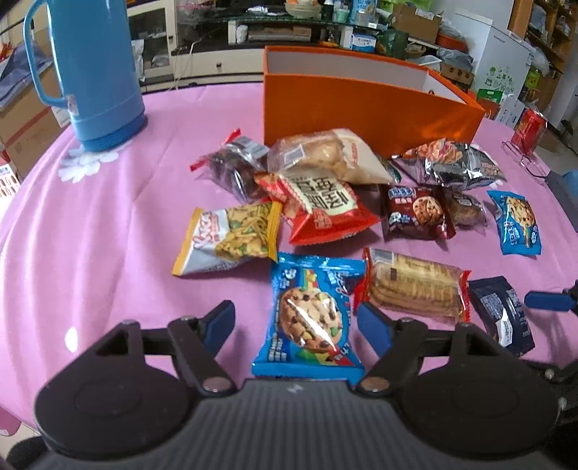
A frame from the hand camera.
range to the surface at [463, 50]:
1.21 m
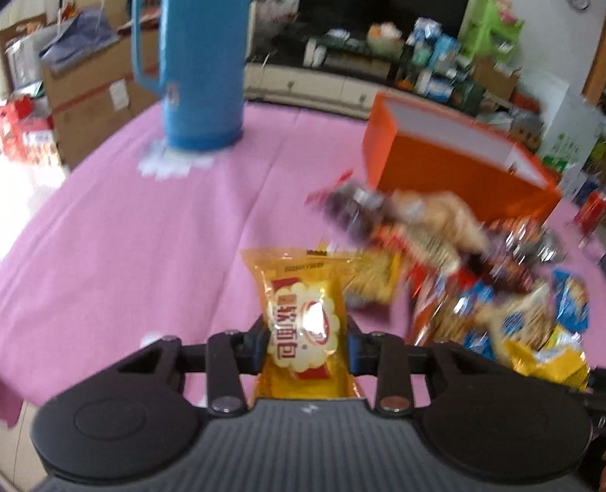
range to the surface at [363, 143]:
0.44 m
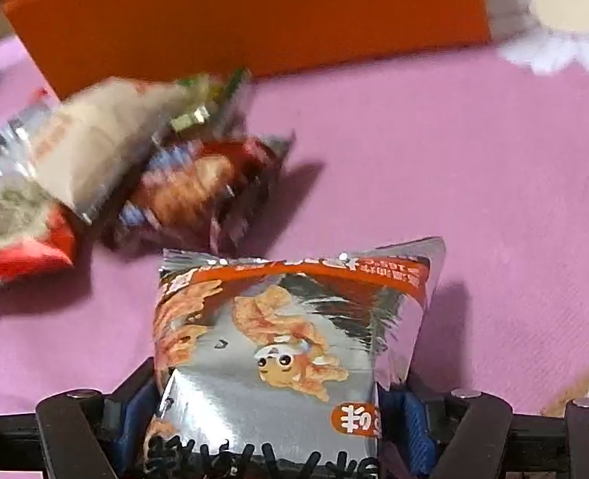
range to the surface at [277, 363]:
0.11 m
